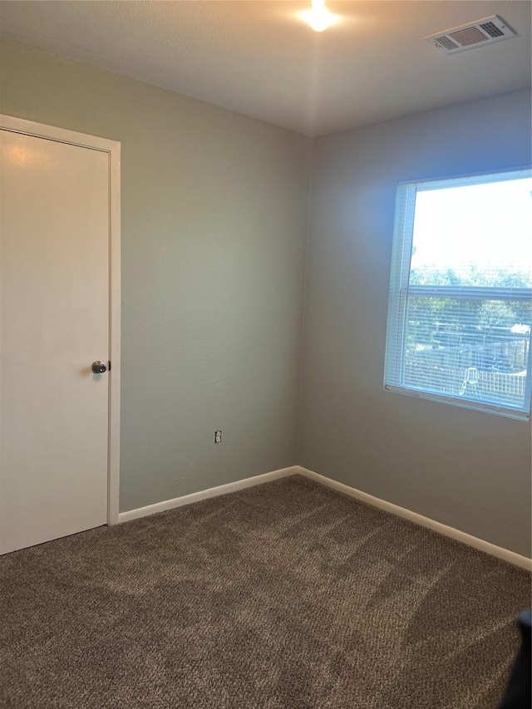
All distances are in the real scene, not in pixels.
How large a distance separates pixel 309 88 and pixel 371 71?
39 cm

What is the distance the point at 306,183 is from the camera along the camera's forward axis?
3811 mm

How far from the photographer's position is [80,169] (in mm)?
2711

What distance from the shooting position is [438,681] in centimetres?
198

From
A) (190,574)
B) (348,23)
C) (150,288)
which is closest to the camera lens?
(348,23)

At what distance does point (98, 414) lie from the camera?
2.94 metres

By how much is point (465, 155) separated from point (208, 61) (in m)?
1.51

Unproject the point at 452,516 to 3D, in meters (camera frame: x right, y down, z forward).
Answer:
(1.13, 0.98, 3.11)

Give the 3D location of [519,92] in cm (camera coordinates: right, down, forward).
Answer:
(133, -138, 271)

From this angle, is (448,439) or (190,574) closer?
(190,574)

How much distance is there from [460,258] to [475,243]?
12cm

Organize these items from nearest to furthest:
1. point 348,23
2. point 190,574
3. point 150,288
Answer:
point 348,23
point 190,574
point 150,288

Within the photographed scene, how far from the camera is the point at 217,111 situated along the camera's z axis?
3.22 meters

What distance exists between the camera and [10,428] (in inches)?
104

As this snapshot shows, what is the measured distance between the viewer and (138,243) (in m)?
2.98

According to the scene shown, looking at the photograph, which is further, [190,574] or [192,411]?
[192,411]

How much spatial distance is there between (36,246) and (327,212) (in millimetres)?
2014

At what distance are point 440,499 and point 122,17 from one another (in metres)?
3.02

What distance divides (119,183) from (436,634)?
274 cm

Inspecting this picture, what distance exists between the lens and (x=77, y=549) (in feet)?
9.14

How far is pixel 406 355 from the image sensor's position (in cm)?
332

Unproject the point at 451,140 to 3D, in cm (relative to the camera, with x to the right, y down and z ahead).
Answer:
(108, -125, 300)

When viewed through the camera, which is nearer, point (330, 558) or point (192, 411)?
point (330, 558)
